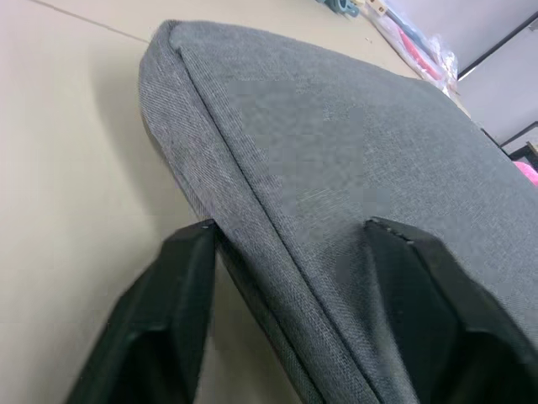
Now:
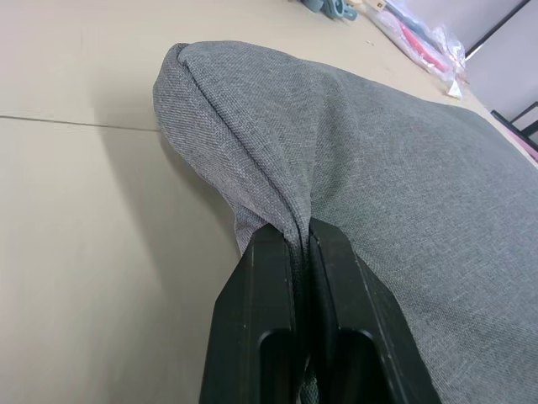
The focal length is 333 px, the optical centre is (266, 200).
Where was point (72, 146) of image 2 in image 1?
[93, 52]
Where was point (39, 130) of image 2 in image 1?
[65, 33]
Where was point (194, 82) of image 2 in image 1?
moved
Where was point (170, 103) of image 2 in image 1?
moved
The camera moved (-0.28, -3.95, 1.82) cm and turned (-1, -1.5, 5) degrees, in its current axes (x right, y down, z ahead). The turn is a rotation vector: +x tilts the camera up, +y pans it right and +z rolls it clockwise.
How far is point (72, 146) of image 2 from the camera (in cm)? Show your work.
Match in image 1: (93, 52)
Lens distortion: small
Corrected for the turn = (93, 52) rotated by (1, 1.5, -5) degrees = (90, 62)
Parallax in y = 62 − 146 = -84 px
Pixels from centre = 62 − 200 = -138 px
Depth = (focal length × move down − pixels from centre × move ahead) ÷ parallax = (333 × (-3.95) − (-138) × 1.82) ÷ (-84) = (-1315.35 − (-251.16)) ÷ (-84) = -1064.19 ÷ (-84) = 12.7 cm
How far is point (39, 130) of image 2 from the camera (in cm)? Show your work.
Match in image 1: (65, 33)
Lens distortion: small
Corrected for the turn = (65, 33) rotated by (1, 1.5, -5) degrees = (61, 46)
Parallax in y = 46 − 130 = -84 px
Pixels from centre = 46 − 200 = -154 px
Depth = (focal length × move down − pixels from centre × move ahead) ÷ parallax = (333 × (-3.95) − (-154) × 1.82) ÷ (-84) = (-1315.35 − (-280.28)) ÷ (-84) = -1035.07 ÷ (-84) = 12.3 cm
